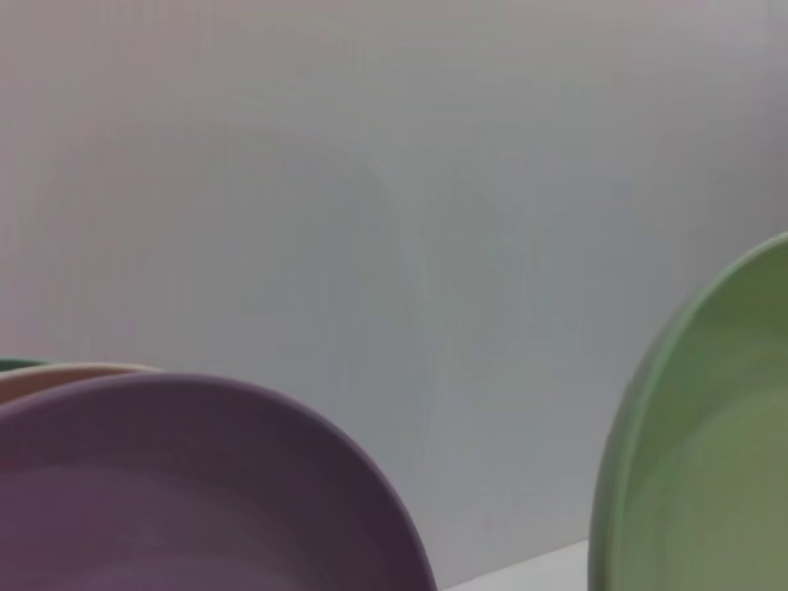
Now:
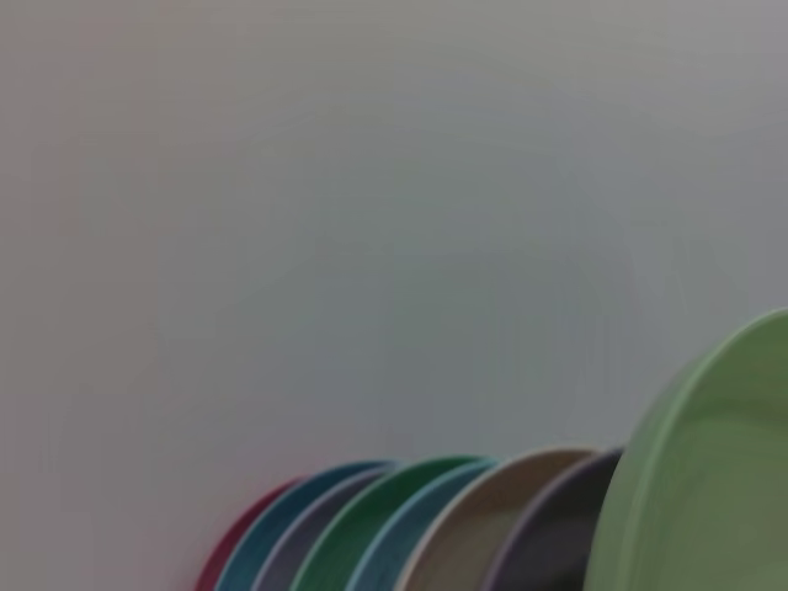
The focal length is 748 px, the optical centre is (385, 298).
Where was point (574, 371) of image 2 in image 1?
[284, 291]
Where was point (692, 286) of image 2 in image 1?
[439, 221]
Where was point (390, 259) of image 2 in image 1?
[58, 109]
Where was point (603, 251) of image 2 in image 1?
[346, 162]
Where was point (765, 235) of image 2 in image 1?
[529, 183]
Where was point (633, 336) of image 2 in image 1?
[362, 264]
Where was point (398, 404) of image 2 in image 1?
[37, 295]
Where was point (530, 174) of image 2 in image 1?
[271, 48]
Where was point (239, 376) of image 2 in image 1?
out of view
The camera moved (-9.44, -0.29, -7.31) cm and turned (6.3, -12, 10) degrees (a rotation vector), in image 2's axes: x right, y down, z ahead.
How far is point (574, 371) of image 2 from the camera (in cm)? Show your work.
Match in image 1: (284, 291)
Lens distortion: small
With the camera's turn undone = (284, 291) rotated by (-6.3, 12, -10) degrees = (448, 377)
Disparity in x = 448 - 574 = -126 px
Pixels from centre = 448 - 385 = 63 px
Depth = (focal length · move right - pixels from centre · move ahead) / disparity = (748 · (-9.44) - 63 · (-7.31)) / (-126) = (-7061.12 - (-460.53)) / (-126) = -6600.59 / (-126) = 52.4 cm
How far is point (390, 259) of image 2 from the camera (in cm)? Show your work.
Match in image 1: (58, 109)
Lens distortion: small
With the camera's turn undone = (58, 109) rotated by (-6.3, 12, -10) degrees = (216, 245)
Disparity in x = 216 - 390 = -174 px
Pixels from centre = 216 - 385 = -169 px
Depth = (focal length · move right - pixels from centre · move ahead) / disparity = (748 · (-9.44) - (-169) · (-7.31)) / (-174) = (-7061.12 - 1235.39) / (-174) = -8296.51 / (-174) = 47.7 cm
